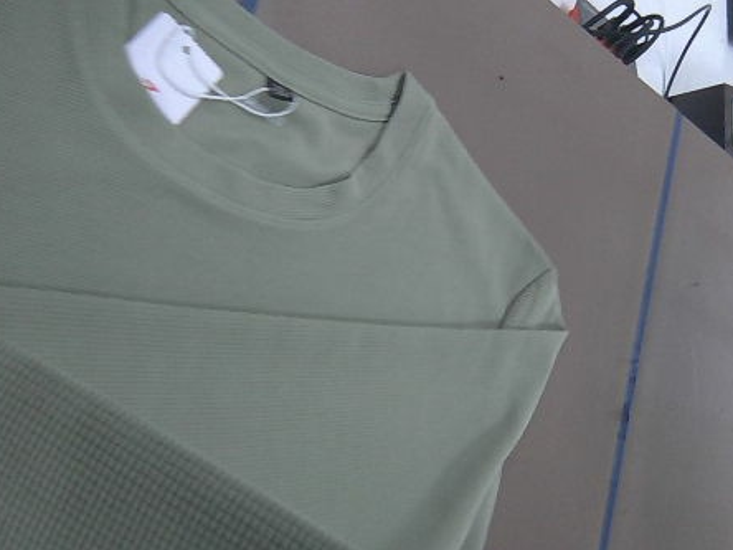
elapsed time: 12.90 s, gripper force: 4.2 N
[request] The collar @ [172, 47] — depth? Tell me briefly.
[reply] The camera is 15.3 inches from the collar @ [172, 47].
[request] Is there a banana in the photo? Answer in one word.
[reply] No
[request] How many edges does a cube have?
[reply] 12 edges
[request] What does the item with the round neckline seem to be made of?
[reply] It seems to be made of a soft, finely ribbed fabric.
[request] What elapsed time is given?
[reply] 12.90 s
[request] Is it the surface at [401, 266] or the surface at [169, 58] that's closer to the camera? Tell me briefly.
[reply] I'd say the surface at [169, 58].
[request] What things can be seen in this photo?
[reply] There is a green shirt with a white tag on a string, a brownish surface with blue lines, and a coiled black cable.
